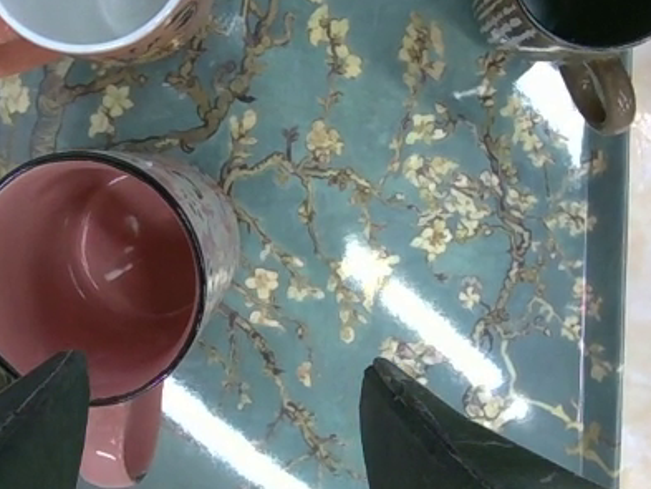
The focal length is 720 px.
Operator: Can you see whether pixel 50,247 or pixel 343,108 is farther from the camera?
Robot: pixel 343,108
Operator: Looking at this photo, what's the depth of pixel 459,93 (inches)? Roughly is fine.
Robot: 14 inches
Operator: Let me check the distance from pixel 50,247 to pixel 343,108. I need it in inches. Roughly is fine.
Robot: 6 inches
Operator: In this picture, how far from the camera is pixel 234,123 (inches)? Roughly is fine.
Robot: 14 inches
Operator: How far apart are pixel 459,93 and pixel 595,294 in real space, point to point (inches)? Roughly is fine.
Robot: 5 inches
Operator: Give me the depth of pixel 135,57. I need it in inches. Roughly is fine.
Robot: 11 inches
Operator: What is the depth value of pixel 361,166 (inches)? Roughly is fine.
Robot: 14 inches
